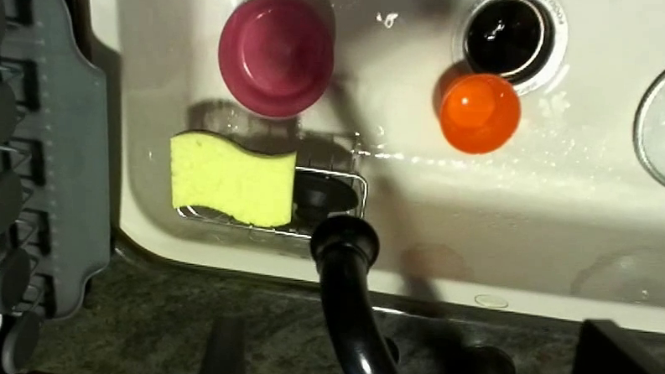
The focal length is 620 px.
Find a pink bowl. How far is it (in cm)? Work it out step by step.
Location: (276, 54)
Opposite edges: (217, 53), (333, 53)
Apparent size = 333 - 217 = 116 px
Actual size ≈ 12.1 cm
Depth = focal length · actual size / apparent size = 620 · 12.1 / 116 = 64.7 cm
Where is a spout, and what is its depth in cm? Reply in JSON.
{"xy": [355, 314], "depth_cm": 26.7}
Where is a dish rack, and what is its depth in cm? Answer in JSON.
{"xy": [75, 187], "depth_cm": 50.8}
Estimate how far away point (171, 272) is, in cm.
56.6
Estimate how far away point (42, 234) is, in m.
0.533
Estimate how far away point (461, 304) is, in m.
0.556
